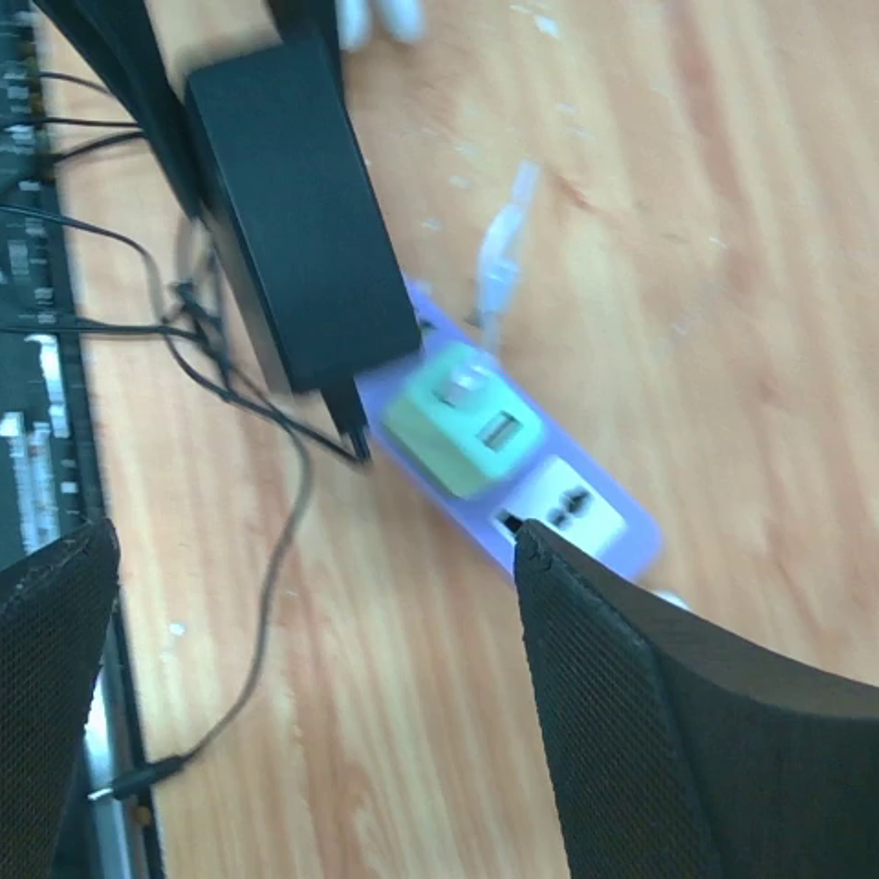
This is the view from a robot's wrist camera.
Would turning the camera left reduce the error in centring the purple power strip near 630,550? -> no
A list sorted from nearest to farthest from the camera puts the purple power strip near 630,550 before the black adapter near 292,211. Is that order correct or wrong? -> wrong
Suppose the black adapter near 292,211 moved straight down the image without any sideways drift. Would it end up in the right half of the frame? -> no
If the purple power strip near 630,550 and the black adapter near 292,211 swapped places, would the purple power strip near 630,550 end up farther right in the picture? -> no
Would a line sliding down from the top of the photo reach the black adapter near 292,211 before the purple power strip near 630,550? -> yes
